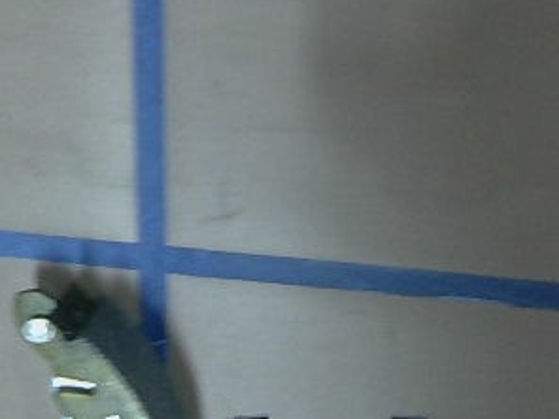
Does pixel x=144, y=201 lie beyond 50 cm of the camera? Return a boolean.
false
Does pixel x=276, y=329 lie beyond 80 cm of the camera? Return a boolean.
false
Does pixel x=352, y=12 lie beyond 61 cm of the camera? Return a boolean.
false
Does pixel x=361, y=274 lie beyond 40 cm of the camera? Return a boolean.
false
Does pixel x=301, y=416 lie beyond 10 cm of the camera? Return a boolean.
true
